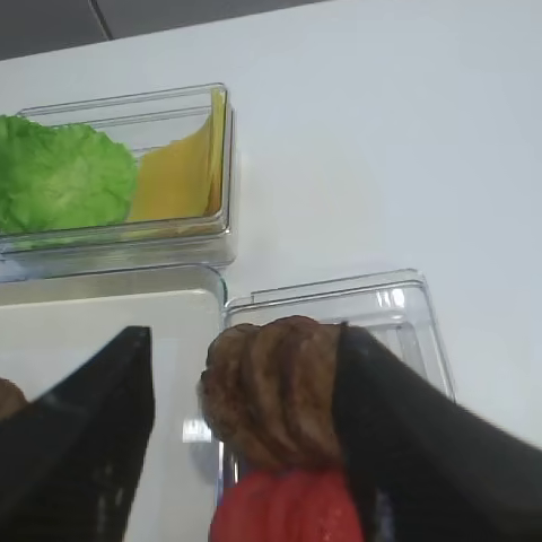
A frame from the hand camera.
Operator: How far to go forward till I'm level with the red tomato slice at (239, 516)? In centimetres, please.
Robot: 12.2 cm along the approach axis.
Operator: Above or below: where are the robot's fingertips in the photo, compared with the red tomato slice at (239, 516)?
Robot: In the photo, the robot's fingertips are above the red tomato slice at (239, 516).
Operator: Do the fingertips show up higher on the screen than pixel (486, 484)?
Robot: Yes.
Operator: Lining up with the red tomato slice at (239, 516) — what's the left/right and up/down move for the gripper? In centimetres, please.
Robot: Just 0.2 cm to the left and 16.2 cm down.
